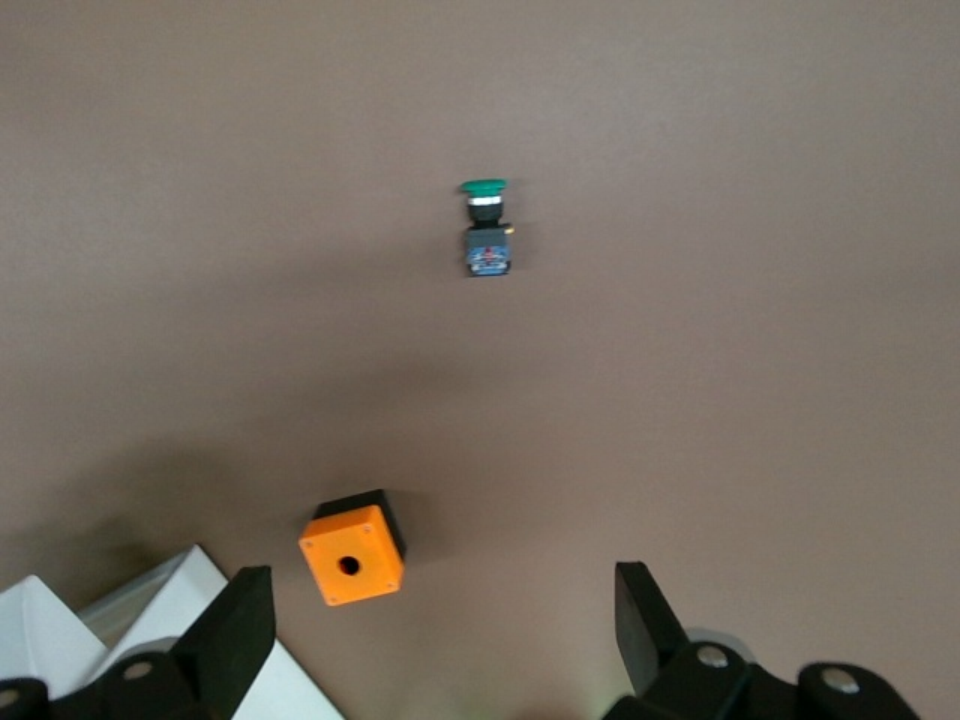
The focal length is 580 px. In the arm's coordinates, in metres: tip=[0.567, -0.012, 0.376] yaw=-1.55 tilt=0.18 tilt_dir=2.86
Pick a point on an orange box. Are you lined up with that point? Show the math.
Orange box: pixel (351, 543)
Going straight down, the gripper lands at: (489, 309)
Gap right in the picture ≈ -0.128 m
Gap up in the picture ≈ -0.210 m
Picture right, in the arm's axes = (cos(yaw), sin(yaw)) = (cos(-1.55), sin(-1.55)) = (0.021, -1.000)
Picture up, in the arm's axes = (-sin(yaw), cos(yaw)) = (1.000, 0.021)
Move = gap right × picture right + gap up × picture up = -0.128 × (0.021, -1.000) + (-0.210) × (1.000, 0.021) = (-0.213, 0.124) m
Target = tip + move = (0.567, -0.012) + (-0.213, 0.124) = (0.354, 0.112) m
Length of the move = √((-0.213)² + 0.124²) = 0.246 m
Lined up (within 0.02 m)? 0.246 ≥ 0.02, so no
